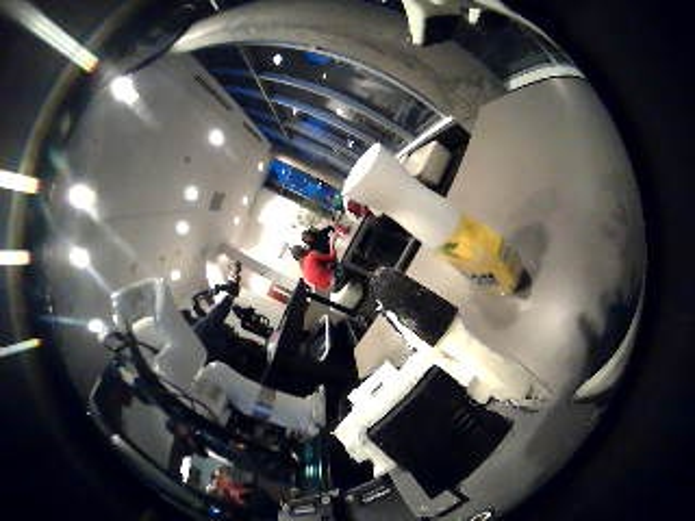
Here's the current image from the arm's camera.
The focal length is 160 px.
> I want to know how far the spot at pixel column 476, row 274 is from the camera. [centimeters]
17.2
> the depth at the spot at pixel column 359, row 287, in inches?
78.3
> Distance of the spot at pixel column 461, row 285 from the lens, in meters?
0.254
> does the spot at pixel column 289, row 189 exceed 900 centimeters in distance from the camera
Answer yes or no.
No.
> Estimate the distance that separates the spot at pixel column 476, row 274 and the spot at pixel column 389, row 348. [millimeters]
262
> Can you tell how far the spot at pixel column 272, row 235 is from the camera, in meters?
5.445
